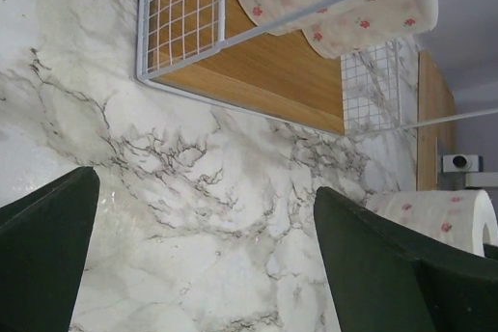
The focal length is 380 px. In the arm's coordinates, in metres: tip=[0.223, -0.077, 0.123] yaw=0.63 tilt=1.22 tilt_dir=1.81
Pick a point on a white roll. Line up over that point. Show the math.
White roll: at (458, 219)
Where the gripper would land: (72, 204)
Error right in the picture: about 0.335 m
Error up in the picture: about -0.011 m
Picture right, in the arm's axes = (cos(yaw), sin(yaw)) = (cos(0.63), sin(0.63)) = (0.808, 0.589)
Picture up, in the arm's axes = (-sin(yaw), cos(yaw)) = (-0.589, 0.808)
Move = error right * picture right + error up * picture up = 0.335 * (0.808, 0.589) + (-0.011) * (-0.589, 0.808) = (0.277, 0.188) m
New position = tip + move = (0.223, -0.077) + (0.277, 0.188) = (0.500, 0.111) m
Length of the move = sqrt(0.277^2 + 0.188^2) = 0.335 m
Lined up to begin with (within 0.02 m)? 0.335 >= 0.02, so no
